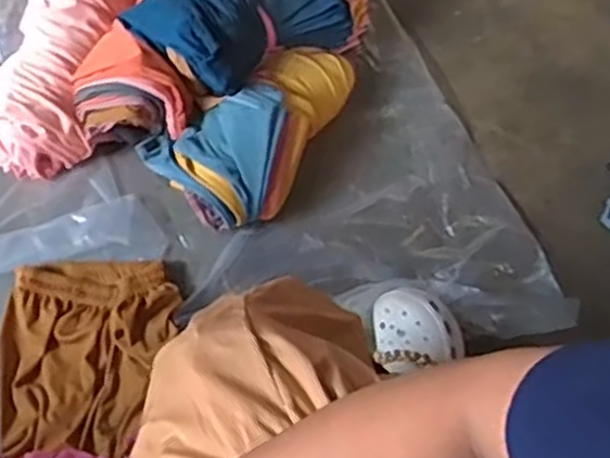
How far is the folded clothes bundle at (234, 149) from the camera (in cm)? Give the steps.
Endpoints: (173, 187), (355, 68)
True size ≈ 33.5 cm
Size in the image = √((355 − 173)² + (187 − 68)²) = 217 px
Focal length ≈ 780 px
Depth = focal length × true size ÷ size in the image = 780 × 33.5 ÷ 217 = 120.4 cm
